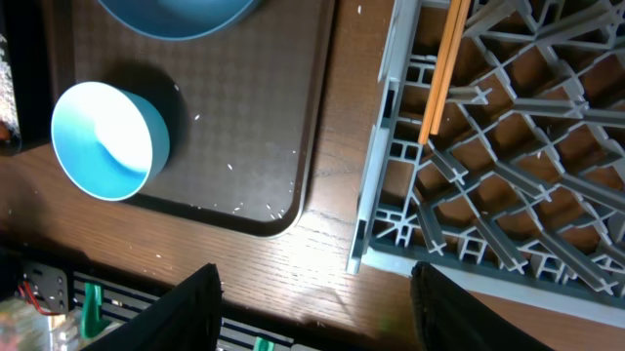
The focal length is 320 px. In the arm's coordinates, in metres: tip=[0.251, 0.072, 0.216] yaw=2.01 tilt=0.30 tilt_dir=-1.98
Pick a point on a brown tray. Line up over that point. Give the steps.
Brown tray: at (237, 77)
Going straight down, the gripper lands at: (356, 162)
Gap right in the picture ~ -0.121 m
Gap up in the picture ~ 0.083 m
Picture right, in the arm's axes = (cos(yaw), sin(yaw)) = (cos(2.01), sin(2.01)) = (-0.425, 0.905)
Picture up, in the arm's axes = (-sin(yaw), cos(yaw)) = (-0.905, -0.425)
Move = gap right * picture right + gap up * picture up = -0.121 * (-0.425, 0.905) + 0.083 * (-0.905, -0.425) = (-0.024, -0.145) m
New position = tip + move = (0.251, 0.072) + (-0.024, -0.145) = (0.227, -0.073) m
Length of the move = sqrt((-0.024)**2 + (-0.145)**2) = 0.147 m
Lined up before moving (within 0.02 m)? 0.147 >= 0.02, so no
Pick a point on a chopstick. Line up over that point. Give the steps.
Chopstick: at (441, 103)
Going straight down, the gripper lands at: (356, 162)
Gap right in the picture ~ 0.069 m
Gap up in the picture ~ 0.057 m
Picture right, in the arm's axes = (cos(yaw), sin(yaw)) = (cos(2.01), sin(2.01)) = (-0.425, 0.905)
Picture up, in the arm's axes = (-sin(yaw), cos(yaw)) = (-0.905, -0.425)
Move = gap right * picture right + gap up * picture up = 0.069 * (-0.425, 0.905) + 0.057 * (-0.905, -0.425) = (-0.081, 0.038) m
New position = tip + move = (0.251, 0.072) + (-0.081, 0.038) = (0.170, 0.110) m
Length of the move = sqrt((-0.081)**2 + 0.038**2) = 0.089 m
Lined up before moving (within 0.02 m)? 0.089 >= 0.02, so no
